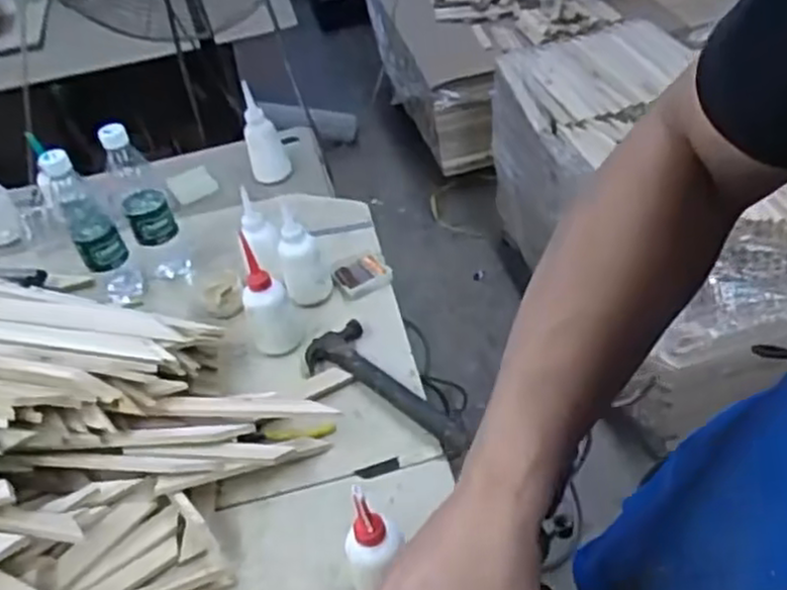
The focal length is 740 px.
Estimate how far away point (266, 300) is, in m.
0.900
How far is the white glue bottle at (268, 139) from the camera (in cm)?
125.8
